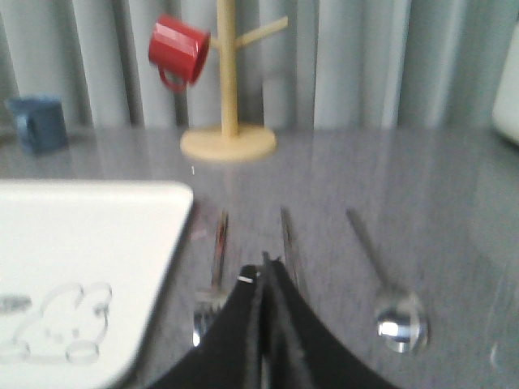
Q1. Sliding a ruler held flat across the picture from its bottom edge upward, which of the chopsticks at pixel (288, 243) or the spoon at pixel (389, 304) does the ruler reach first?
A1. the spoon

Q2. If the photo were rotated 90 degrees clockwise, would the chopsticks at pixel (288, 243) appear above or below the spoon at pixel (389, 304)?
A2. above

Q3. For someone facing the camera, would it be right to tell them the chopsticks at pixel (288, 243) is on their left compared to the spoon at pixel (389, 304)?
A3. no

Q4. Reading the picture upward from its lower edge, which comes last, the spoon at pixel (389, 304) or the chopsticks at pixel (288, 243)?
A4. the chopsticks

